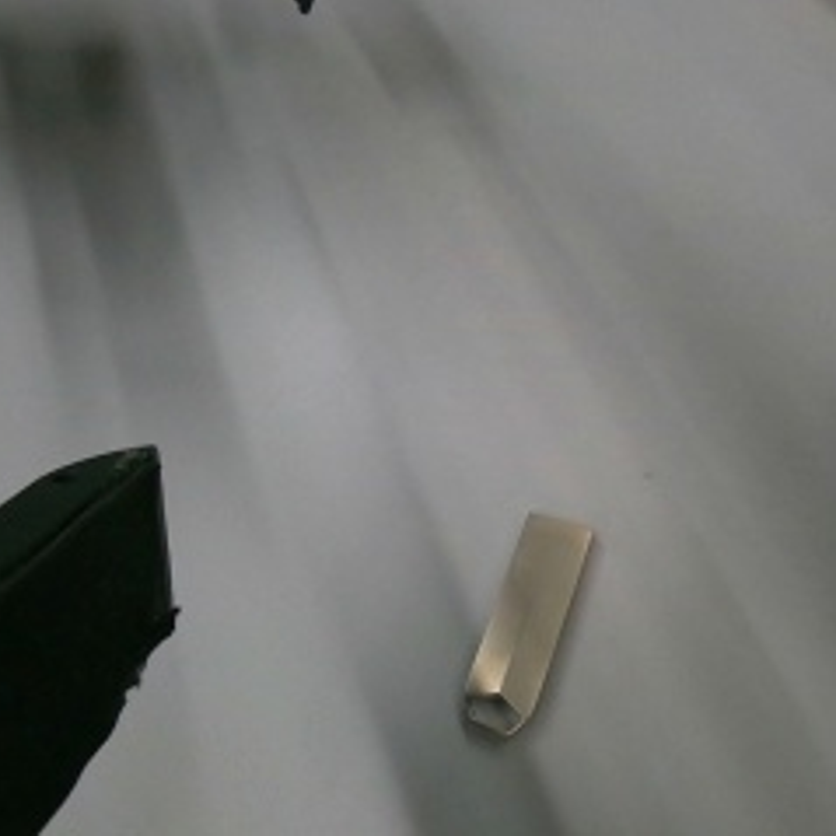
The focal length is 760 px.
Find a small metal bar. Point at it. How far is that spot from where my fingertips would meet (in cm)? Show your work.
Where the fingertips would meet: pixel (520, 460), depth: about 11.2 cm
Small metal bar: pixel (526, 627), depth: about 13.1 cm
Ahead = object depth - fingertip depth = 13.1 - 11.2 = 1.9 cm
Right of the fingertips: about 0.3 cm
Down from the fingertips: about 3.0 cm
Total distance = sqrt(ahead^2 + right^2 + down^2) = sqrt(1.9^2 + 0.3^2 + 3.0^2) = 3.6 cm
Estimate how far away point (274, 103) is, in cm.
21.3
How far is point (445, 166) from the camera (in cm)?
19.2
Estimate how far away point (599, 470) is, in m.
0.15
